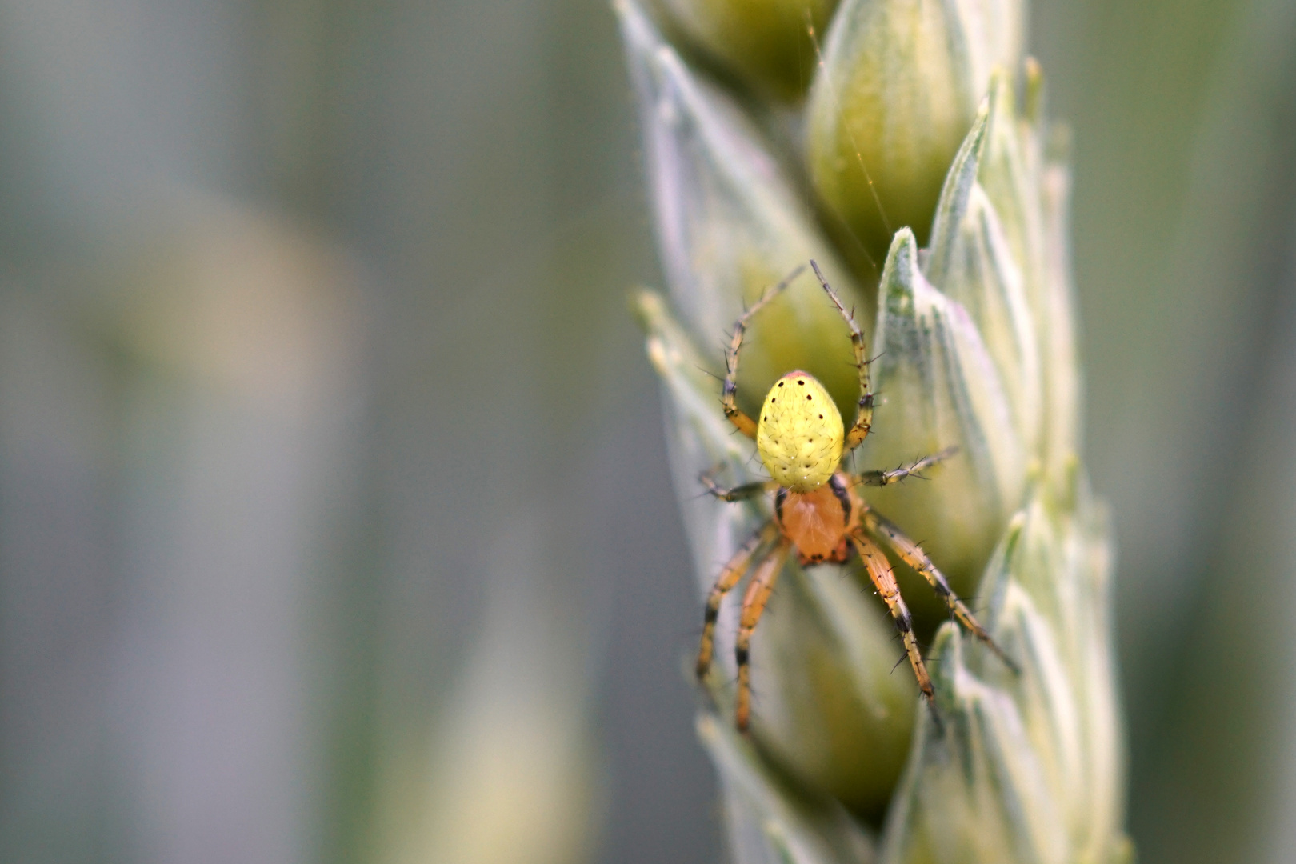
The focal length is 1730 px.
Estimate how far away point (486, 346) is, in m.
0.06
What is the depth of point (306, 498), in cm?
5.6
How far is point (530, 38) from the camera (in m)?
0.06
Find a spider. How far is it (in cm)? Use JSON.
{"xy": [814, 506], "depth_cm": 5.0}
